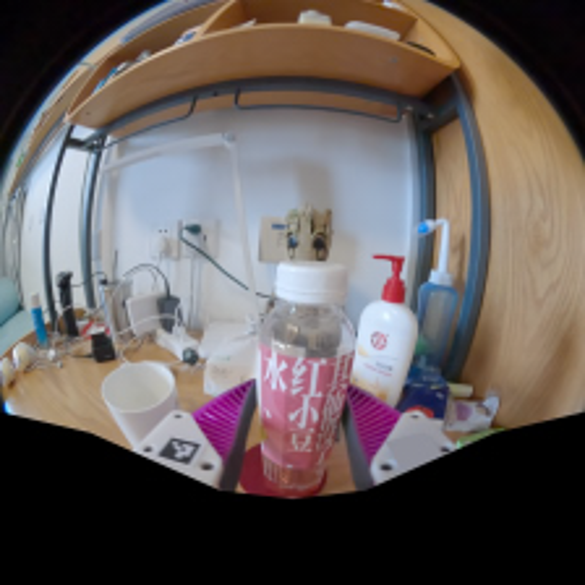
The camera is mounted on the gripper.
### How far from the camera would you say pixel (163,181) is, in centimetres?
41.2 centimetres

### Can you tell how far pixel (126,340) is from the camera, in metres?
0.360 metres

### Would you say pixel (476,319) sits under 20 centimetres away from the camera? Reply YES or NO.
NO

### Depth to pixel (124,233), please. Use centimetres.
44.0 centimetres

